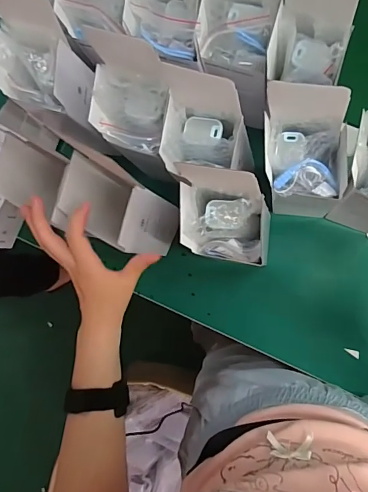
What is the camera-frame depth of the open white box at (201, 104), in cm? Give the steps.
Edge pixels: (178, 66), (178, 176)
Real span parallel to the image plane: about 11.0 cm
Span in pixels = 176 - 66 = 110 px
Focal length: about 400 px
Distance = focal length * real span / span in pixels = 400 * 11.0 / 110 = 40.0 cm
